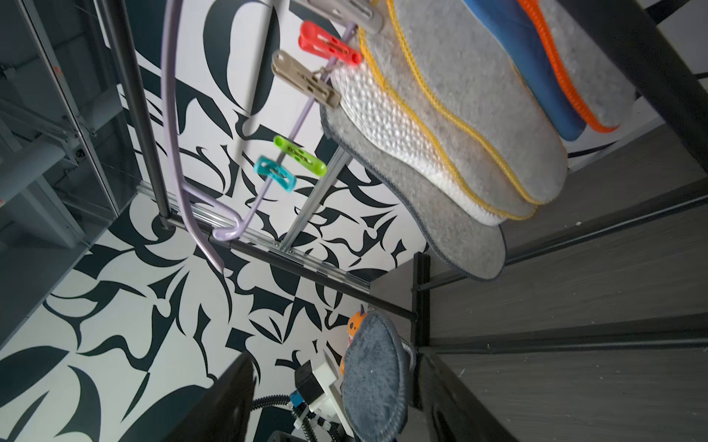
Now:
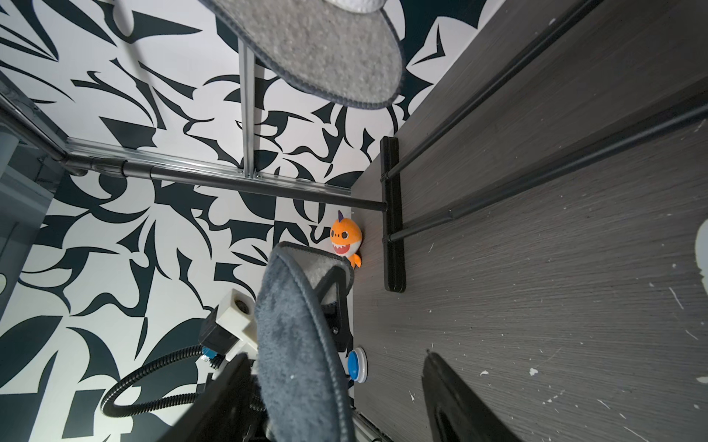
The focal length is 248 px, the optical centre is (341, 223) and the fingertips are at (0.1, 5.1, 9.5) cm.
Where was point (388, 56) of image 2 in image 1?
[498, 251]
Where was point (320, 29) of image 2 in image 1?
[464, 231]
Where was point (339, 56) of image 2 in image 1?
[471, 248]
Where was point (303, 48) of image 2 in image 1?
[453, 241]
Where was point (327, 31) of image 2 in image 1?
[467, 233]
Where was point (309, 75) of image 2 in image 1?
[452, 257]
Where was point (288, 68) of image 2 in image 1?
[442, 251]
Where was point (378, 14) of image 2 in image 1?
[497, 227]
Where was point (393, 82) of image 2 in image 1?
[498, 267]
